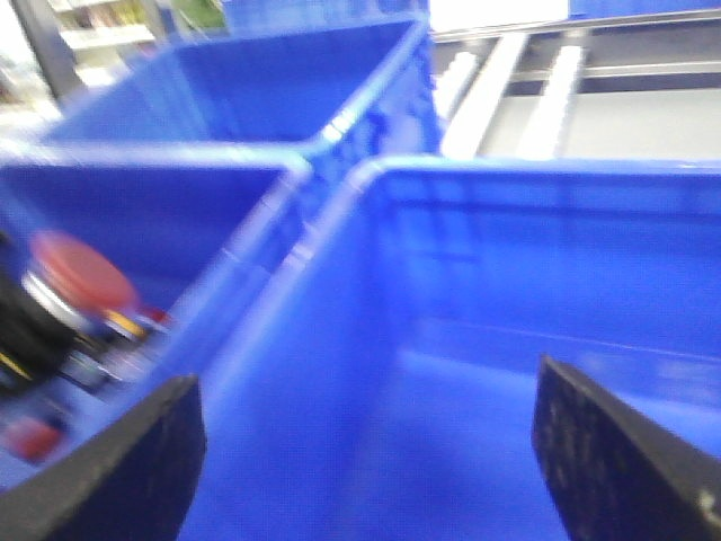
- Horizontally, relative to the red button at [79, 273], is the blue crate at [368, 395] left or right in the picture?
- right
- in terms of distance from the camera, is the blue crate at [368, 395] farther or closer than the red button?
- farther
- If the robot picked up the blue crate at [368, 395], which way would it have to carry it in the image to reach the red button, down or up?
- up
